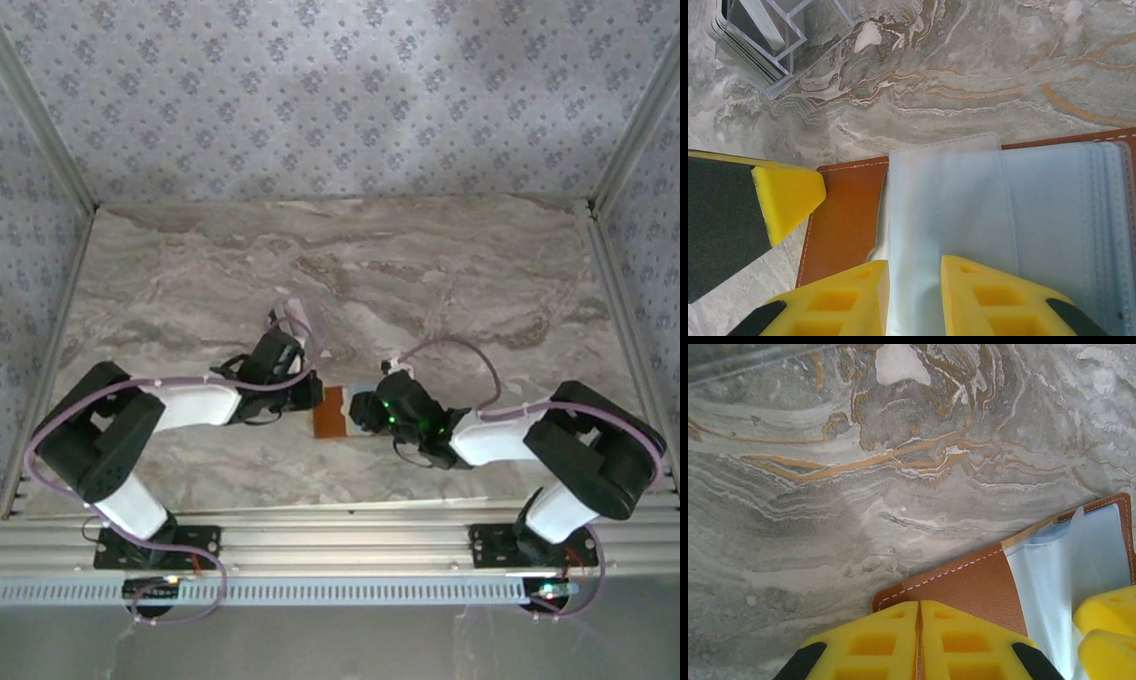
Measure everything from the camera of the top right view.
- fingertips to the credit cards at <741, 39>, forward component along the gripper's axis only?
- Counting only the direction the gripper points, the credit cards at <741, 39> are ahead of the jaw tips by 10.7 centimeters.
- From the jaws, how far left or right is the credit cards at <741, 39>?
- With respect to the gripper tips, the lateral displacement of the credit cards at <741, 39> is 10.2 centimeters left.
